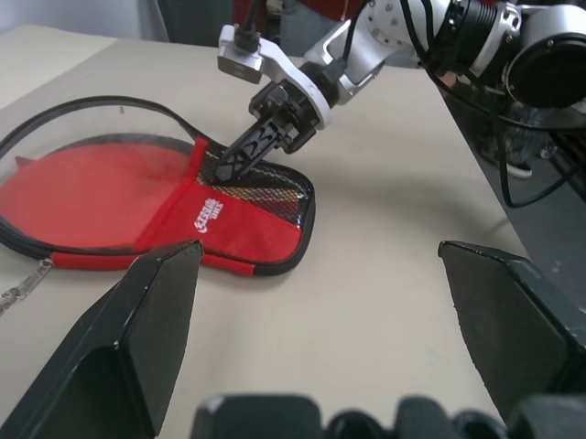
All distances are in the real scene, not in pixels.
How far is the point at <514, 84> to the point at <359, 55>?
approximately 13.0 centimeters
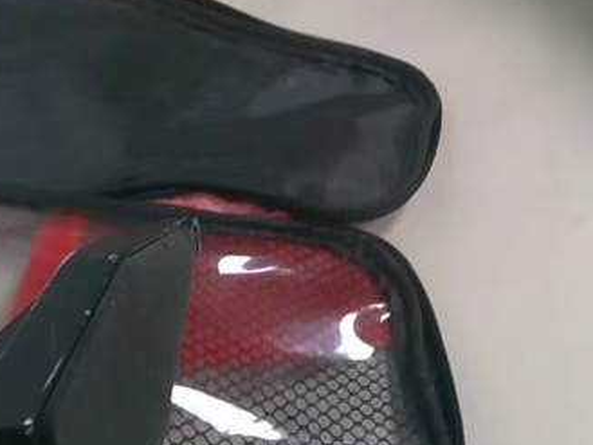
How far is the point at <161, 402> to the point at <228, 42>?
approximately 30.8 centimeters
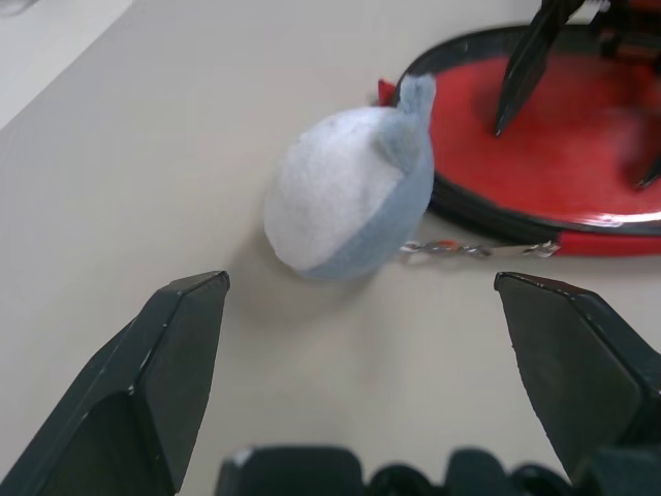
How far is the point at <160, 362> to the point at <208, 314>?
approximately 2.3 centimeters
